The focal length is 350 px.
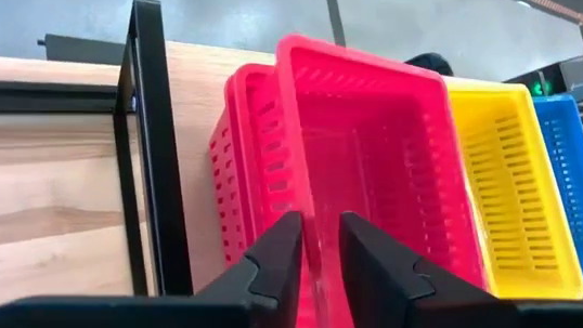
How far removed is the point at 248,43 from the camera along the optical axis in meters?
1.215

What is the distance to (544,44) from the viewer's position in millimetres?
2662

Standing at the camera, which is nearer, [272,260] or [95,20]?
[272,260]

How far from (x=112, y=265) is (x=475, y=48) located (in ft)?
7.572

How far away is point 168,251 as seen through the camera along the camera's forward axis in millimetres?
140

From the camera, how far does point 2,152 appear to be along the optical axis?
25.9 centimetres

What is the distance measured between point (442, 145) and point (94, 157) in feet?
0.872

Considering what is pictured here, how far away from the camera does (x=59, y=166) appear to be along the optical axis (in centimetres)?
27.6

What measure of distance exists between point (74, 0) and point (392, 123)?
42.41 inches

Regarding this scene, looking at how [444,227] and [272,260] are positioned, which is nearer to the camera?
[272,260]

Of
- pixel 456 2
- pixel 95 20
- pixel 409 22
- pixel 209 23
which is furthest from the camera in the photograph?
pixel 456 2

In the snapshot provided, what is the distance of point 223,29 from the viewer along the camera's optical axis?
1176mm

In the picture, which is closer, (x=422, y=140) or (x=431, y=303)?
(x=431, y=303)

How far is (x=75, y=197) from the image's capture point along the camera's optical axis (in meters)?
0.278

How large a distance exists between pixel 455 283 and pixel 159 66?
14.1 centimetres

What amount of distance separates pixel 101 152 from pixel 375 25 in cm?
156.0

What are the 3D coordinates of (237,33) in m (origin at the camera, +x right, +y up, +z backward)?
(-0.183, 0.448, -1.202)

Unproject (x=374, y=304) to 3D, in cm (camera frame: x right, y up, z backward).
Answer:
(1.7, -2.9, -7.3)

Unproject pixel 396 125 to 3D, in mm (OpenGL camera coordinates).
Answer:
(58, 22, -195)

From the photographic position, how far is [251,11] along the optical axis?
1.253m

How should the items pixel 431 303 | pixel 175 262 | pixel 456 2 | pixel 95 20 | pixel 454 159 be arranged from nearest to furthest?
1. pixel 431 303
2. pixel 175 262
3. pixel 454 159
4. pixel 95 20
5. pixel 456 2

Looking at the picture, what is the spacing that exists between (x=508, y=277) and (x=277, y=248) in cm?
27.8

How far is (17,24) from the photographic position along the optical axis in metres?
0.872
